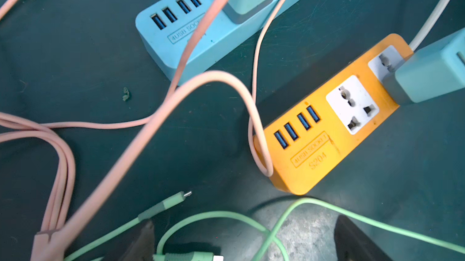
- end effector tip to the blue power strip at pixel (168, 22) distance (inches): 5
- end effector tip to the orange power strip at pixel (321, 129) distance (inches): 3
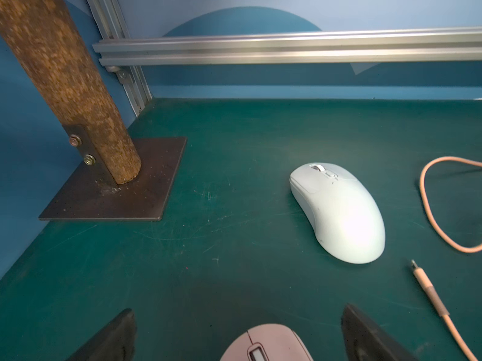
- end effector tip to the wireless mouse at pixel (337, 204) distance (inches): 5
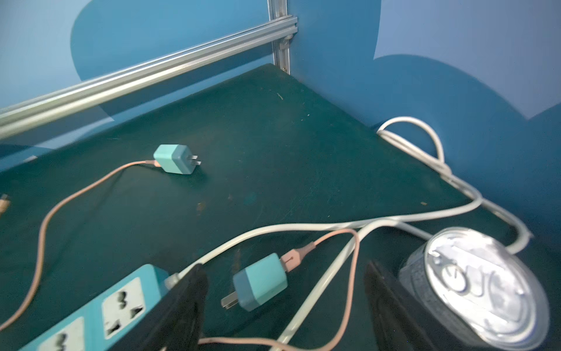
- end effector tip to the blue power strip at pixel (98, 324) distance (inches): 8
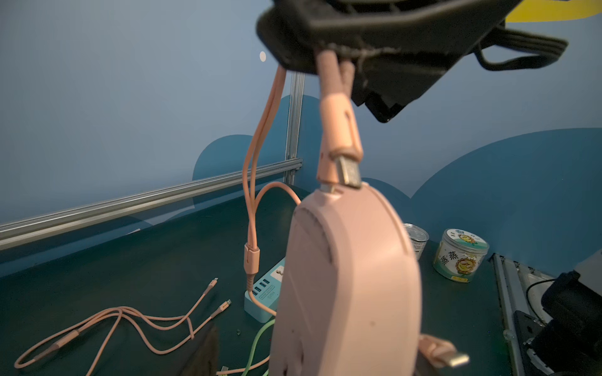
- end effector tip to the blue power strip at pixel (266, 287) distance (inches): 11
